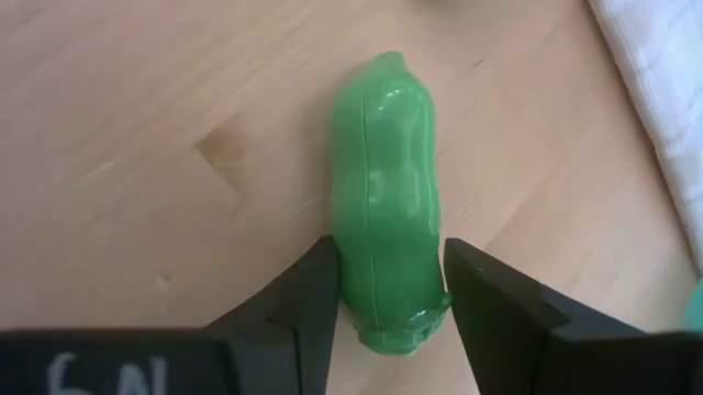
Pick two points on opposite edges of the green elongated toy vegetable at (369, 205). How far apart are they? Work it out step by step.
Physical size ≈ 2.8 cm
Edges: (332, 208), (437, 200)
Apparent size = √((437 − 332)² + (208 − 200)²) = 105 px
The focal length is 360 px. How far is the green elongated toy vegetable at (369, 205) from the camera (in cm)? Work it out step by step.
Depth = focal length × physical size ÷ apparent size = 360 × 2.8 ÷ 105 = 9.6 cm
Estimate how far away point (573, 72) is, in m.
0.15
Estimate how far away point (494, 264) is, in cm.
8.1
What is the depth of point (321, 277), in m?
0.08
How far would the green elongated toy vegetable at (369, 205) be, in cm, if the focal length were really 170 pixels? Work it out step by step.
Depth = focal length × physical size ÷ apparent size = 170 × 2.8 ÷ 105 = 4.5 cm
